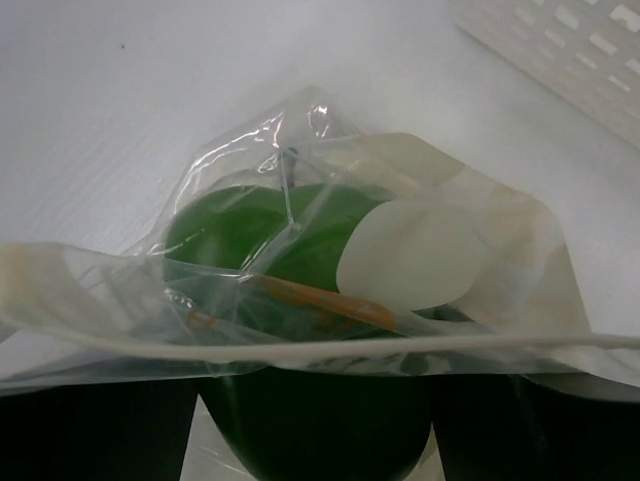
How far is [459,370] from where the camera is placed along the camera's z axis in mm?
103

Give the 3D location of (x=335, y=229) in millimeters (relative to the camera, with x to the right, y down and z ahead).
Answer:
(4, -3, 105)

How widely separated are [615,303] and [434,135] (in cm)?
9.0

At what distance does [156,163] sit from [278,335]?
0.371 feet

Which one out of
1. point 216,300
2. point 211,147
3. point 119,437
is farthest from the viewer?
point 211,147

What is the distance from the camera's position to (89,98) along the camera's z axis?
7.24 inches

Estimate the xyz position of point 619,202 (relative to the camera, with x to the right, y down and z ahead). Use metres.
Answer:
(0.110, -0.014, 0.145)

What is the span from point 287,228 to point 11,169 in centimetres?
16.0

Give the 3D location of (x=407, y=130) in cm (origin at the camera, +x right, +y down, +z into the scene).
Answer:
(3.5, -4.4, 16.0)

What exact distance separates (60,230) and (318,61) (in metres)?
0.135

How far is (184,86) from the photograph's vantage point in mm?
177

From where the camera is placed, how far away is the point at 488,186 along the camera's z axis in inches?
5.97

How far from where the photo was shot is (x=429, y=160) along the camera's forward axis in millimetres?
155

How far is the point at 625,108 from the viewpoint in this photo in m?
0.128

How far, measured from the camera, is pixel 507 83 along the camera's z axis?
0.155 meters

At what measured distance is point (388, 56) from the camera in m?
0.165

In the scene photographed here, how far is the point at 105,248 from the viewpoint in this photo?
0.174m

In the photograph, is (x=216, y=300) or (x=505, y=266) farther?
(x=505, y=266)

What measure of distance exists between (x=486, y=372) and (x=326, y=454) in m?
0.041

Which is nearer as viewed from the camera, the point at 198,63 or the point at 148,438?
the point at 148,438

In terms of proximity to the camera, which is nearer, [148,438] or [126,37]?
[148,438]

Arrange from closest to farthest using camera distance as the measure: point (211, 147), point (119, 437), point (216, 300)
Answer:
point (119, 437) → point (216, 300) → point (211, 147)

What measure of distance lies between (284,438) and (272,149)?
0.360 feet
